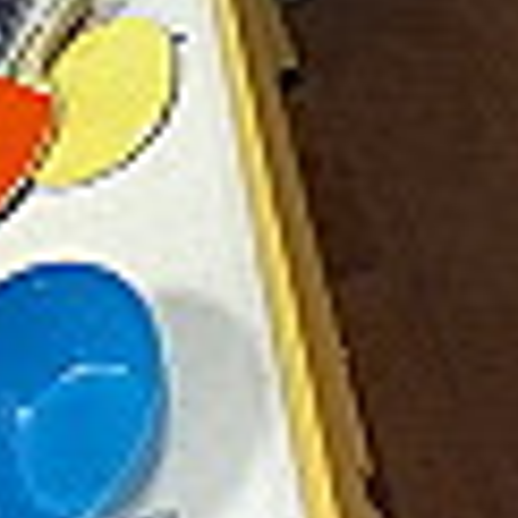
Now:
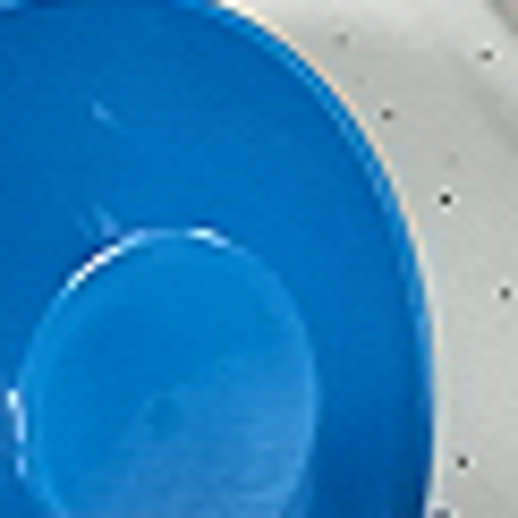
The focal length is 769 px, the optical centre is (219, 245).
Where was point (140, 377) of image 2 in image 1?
[76, 428]
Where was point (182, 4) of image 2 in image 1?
[130, 288]
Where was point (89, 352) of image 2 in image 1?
[59, 410]
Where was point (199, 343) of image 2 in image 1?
[105, 420]
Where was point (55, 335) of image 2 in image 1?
[47, 398]
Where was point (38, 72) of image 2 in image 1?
[79, 287]
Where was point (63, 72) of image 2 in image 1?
[89, 290]
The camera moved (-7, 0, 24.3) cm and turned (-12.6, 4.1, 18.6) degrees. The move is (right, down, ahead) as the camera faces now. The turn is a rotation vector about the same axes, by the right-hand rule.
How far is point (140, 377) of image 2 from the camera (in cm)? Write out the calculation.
In image 1: (76, 428)
Lens distortion: small
Corrected for the turn = (76, 428) rotated by (12.6, -4.1, -18.6) degrees = (63, 303)
Disparity in x = 63 - 140 = -77 px
Pixels from centre = 63 - 219 = -156 px
Depth = (focal length * move right - pixels from centre * move ahead) / disparity = (769 * (-7) - (-156) * 24.3) / (-77) = (-5383 - (-3790.8)) / (-77) = -1592.2 / (-77) = 20.7 cm
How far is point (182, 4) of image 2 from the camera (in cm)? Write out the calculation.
In image 1: (130, 288)
Lens distortion: small
Corrected for the turn = (130, 288) rotated by (12.6, -4.1, -18.6) degrees = (65, 156)
Disparity in y = 156 - 4 = 152 px
Pixels from centre = 156 - 245 = -89 px
Depth = (focal length * move down - pixels from centre * move ahead) / disparity = (769 * 0 - (-89) * 24.3) / 152 = (0 - (-2162.7)) / 152 = 2162.7 / 152 = 14.2 cm
